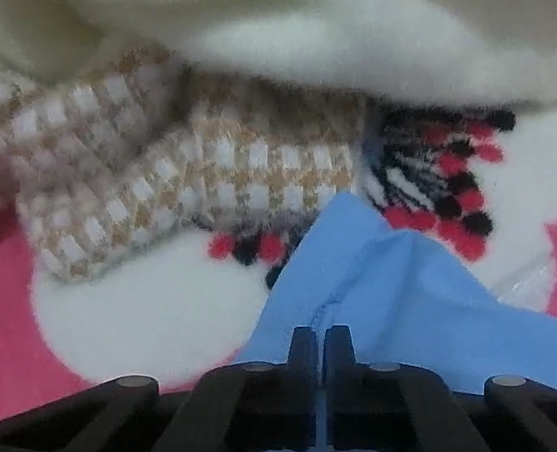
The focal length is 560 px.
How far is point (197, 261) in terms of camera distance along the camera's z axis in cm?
19.4

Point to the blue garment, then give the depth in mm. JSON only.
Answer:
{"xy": [403, 292], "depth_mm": 156}

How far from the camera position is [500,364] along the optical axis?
131 mm

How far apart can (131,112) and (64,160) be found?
0.03 metres

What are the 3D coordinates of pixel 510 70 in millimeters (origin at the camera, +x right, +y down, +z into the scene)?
(75, -51, 173)

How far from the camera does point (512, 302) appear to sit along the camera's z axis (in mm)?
163

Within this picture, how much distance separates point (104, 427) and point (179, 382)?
100 mm

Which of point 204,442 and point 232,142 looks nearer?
point 204,442

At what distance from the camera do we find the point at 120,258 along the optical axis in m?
0.20

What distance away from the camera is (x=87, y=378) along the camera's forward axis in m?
0.18

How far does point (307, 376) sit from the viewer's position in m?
0.10

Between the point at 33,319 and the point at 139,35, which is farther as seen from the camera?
the point at 33,319

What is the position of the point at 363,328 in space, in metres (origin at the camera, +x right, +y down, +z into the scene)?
(0.023, 0.028, 0.153)

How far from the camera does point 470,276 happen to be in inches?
6.15

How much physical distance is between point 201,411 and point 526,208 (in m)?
0.14

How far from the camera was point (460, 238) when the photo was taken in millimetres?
178

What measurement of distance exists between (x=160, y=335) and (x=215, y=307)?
20mm
